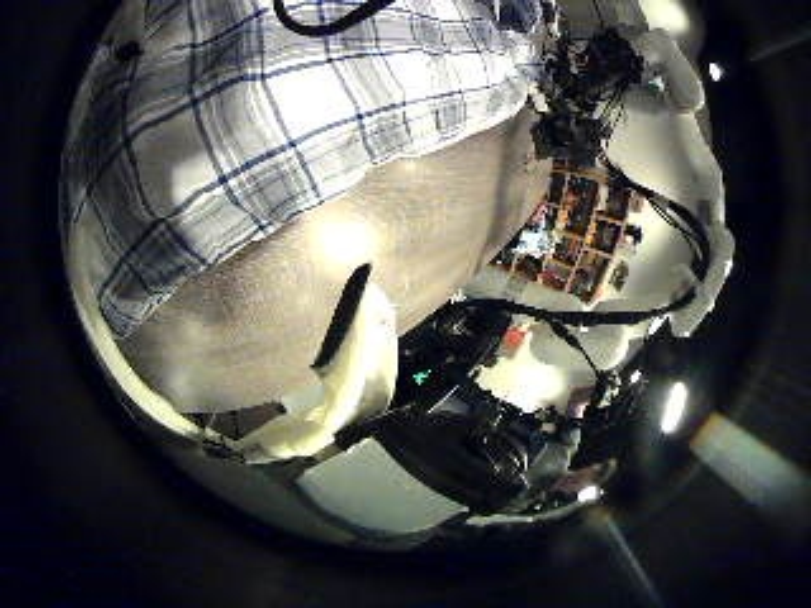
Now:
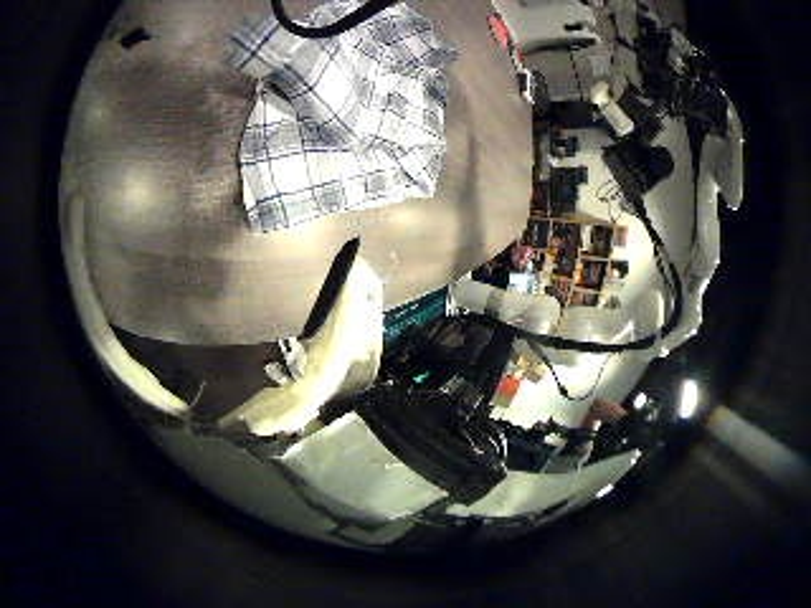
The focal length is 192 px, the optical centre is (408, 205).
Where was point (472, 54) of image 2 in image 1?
out of view
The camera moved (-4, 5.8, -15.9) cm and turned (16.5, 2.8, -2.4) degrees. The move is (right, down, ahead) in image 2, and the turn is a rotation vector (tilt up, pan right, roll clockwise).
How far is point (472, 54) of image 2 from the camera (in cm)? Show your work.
In image 1: out of view, so can't triangulate
Estimated depth ≈ 42.1 cm
